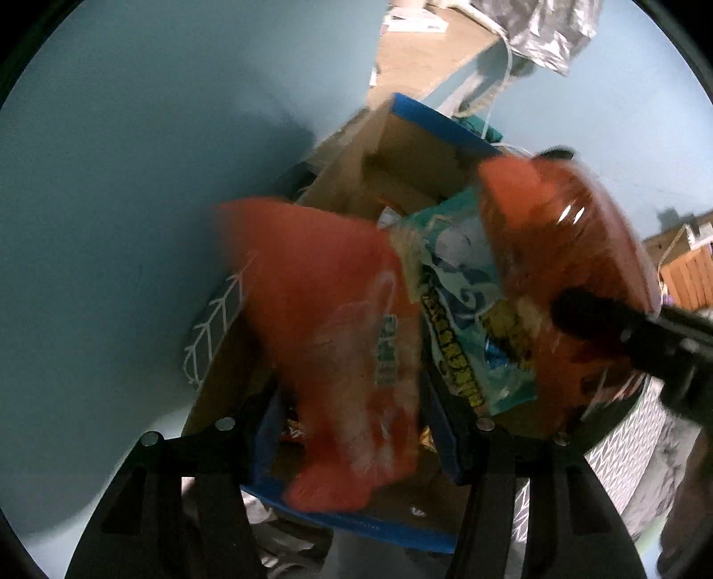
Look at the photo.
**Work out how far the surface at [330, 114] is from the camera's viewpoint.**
approximately 0.225 meters

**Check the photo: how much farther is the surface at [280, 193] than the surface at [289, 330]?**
approximately 0.169 meters

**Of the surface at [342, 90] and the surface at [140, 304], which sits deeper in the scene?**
the surface at [342, 90]

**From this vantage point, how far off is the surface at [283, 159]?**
approximately 0.221 meters

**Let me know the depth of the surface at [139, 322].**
approximately 0.173 meters

